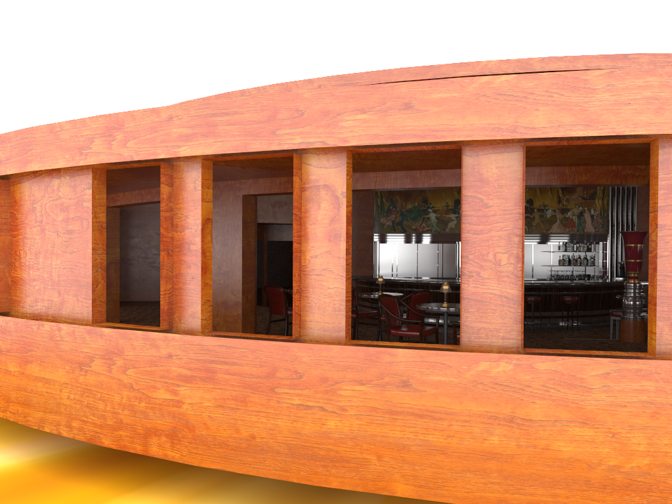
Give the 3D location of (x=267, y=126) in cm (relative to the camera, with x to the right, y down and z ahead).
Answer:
(-53, -102, 448)

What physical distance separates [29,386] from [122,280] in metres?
9.49

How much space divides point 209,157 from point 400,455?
2837 mm

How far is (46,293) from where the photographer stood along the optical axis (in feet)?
19.6

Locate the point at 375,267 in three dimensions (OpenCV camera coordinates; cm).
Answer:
(112, 21, 1638)

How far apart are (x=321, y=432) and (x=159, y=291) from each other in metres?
11.6

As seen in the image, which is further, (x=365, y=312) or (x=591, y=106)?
(x=365, y=312)

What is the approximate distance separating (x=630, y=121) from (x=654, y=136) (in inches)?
12.6

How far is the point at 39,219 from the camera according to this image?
19.8 ft

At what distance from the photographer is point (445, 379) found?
4.07m

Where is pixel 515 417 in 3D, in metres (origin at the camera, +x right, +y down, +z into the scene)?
(1.22, 1.07, 3.97)

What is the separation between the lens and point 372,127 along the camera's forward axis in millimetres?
4201

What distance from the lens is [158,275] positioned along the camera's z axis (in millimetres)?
15015

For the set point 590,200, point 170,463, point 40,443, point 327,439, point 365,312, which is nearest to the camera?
point 327,439

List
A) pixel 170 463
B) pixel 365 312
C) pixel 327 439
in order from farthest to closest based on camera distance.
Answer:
pixel 365 312
pixel 170 463
pixel 327 439

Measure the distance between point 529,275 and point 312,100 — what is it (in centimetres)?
1297

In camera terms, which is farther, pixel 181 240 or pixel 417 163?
pixel 417 163

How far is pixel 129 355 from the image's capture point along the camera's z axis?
5.05m

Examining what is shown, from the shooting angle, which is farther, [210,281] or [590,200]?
[590,200]

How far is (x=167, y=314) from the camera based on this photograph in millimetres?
5045

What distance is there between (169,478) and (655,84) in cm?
523

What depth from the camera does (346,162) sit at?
14.7 feet

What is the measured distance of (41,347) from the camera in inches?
222
